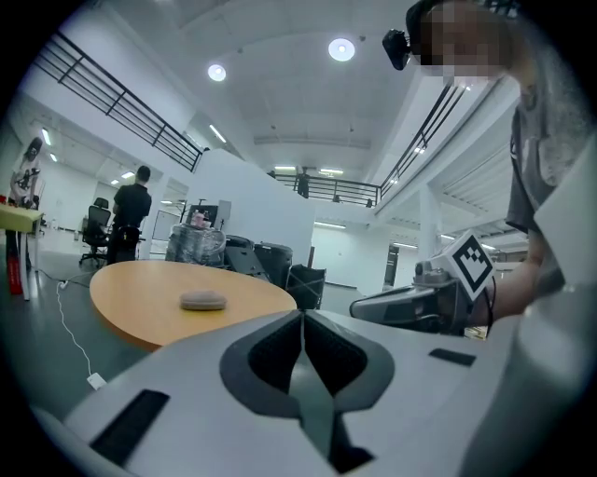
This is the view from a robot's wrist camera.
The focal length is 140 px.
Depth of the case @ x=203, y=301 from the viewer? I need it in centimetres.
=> 39.6
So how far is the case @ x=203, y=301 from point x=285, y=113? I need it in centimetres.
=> 588.8
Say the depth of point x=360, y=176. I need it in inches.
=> 245.6
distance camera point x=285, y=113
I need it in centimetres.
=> 395.6
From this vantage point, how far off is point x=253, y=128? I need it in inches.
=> 187.9
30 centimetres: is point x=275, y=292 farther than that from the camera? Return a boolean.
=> True
